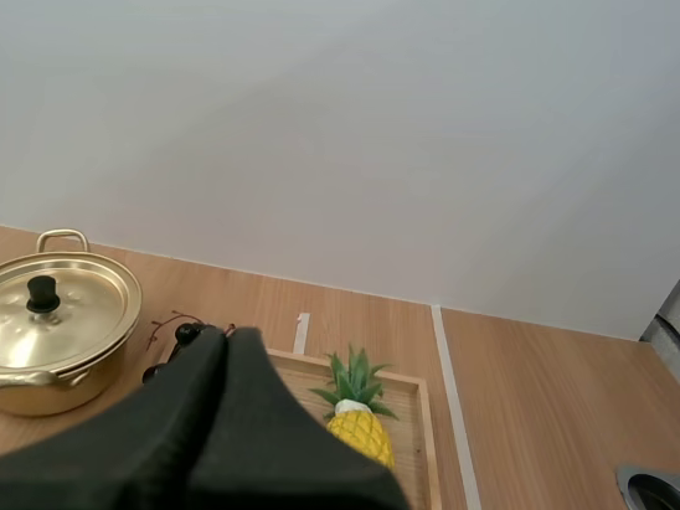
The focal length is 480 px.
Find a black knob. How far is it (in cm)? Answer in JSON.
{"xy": [44, 300], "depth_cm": 42.5}
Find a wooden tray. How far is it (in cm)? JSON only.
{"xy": [303, 372], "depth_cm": 48.9}
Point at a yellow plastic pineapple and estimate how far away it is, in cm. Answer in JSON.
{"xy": [355, 425], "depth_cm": 37.7}
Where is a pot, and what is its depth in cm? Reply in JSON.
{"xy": [39, 329], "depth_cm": 41.2}
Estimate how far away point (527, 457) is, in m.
0.443
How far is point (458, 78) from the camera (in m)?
0.475
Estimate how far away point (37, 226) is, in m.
0.654
